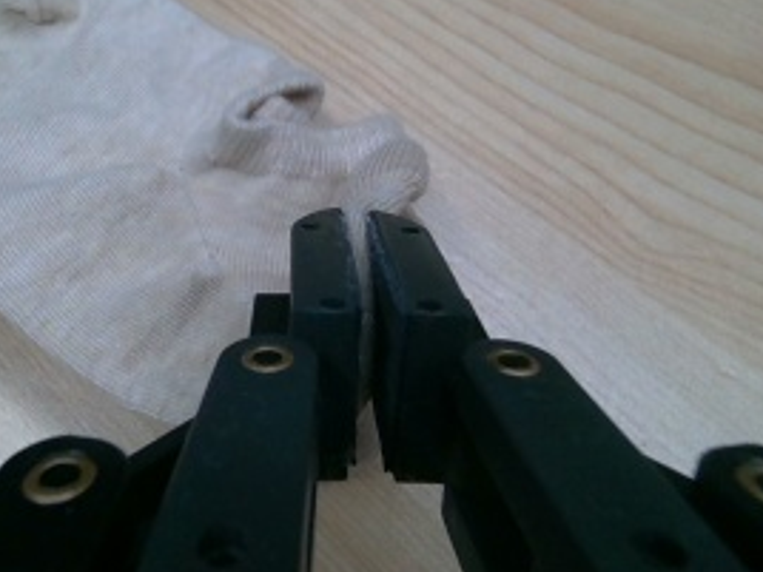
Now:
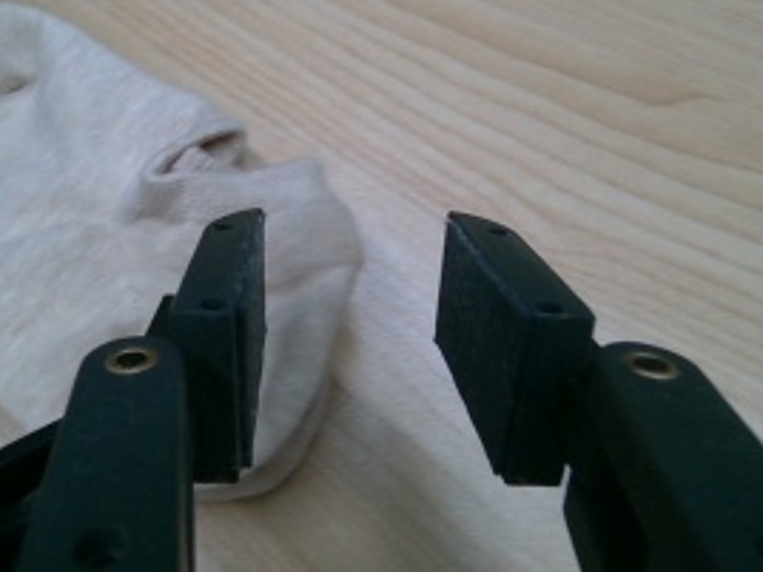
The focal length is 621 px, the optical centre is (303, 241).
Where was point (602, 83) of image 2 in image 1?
[707, 65]
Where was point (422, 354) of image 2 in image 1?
hidden
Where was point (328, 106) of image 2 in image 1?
[403, 74]
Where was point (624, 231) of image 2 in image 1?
[737, 235]
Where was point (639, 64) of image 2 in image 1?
[748, 45]
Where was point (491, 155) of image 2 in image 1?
[586, 139]
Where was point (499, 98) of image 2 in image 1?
[593, 75]
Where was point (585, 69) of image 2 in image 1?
[688, 48]
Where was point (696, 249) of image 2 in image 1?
out of view
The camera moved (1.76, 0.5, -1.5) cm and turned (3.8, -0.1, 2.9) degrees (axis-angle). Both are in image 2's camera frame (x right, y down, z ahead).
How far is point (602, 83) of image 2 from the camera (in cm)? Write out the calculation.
Match in image 1: (707, 65)
Lens distortion: small
Corrected for the turn = (707, 65) rotated by (-3.8, 0.1, -2.9) degrees = (693, 89)
Disparity in x = 693 − 602 = 91 px
Pixels from centre = 693 − 303 = 390 px
Depth = (focal length × move right − pixels from centre × move ahead) / disparity = (621 × 1.76 − 390 × (-1.5)) / 91 = (1092.96 − (-585)) / 91 = 1677.96 / 91 = 18.4 cm
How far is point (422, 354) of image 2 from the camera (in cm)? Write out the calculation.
Match in image 1: hidden, so can't triangulate
Depth by eye ≈ 13.5 cm
